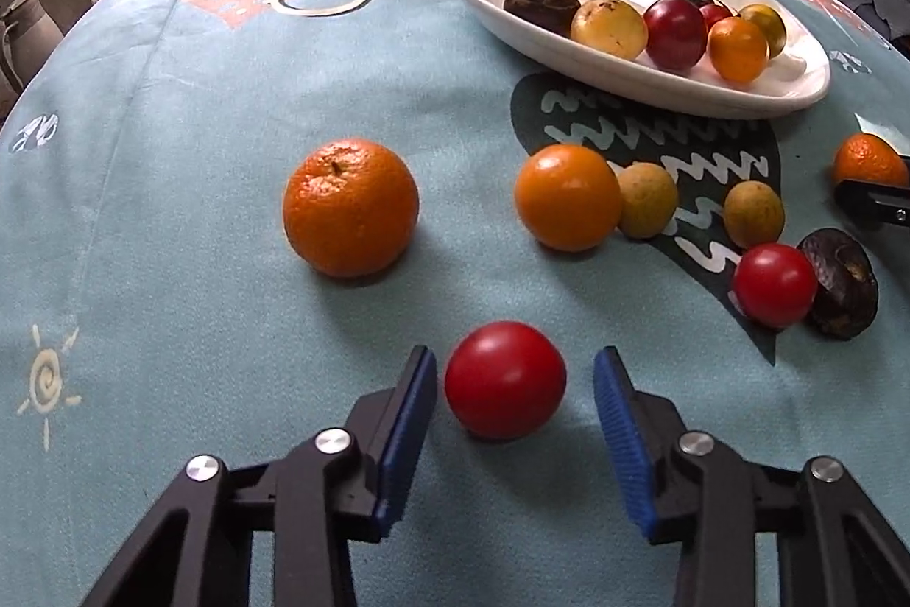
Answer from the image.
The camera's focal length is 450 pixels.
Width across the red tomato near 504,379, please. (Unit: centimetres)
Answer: About 3.1 cm, judging by the image.
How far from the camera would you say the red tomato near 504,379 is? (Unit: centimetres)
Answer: It's roughly 10.2 cm from the lens.
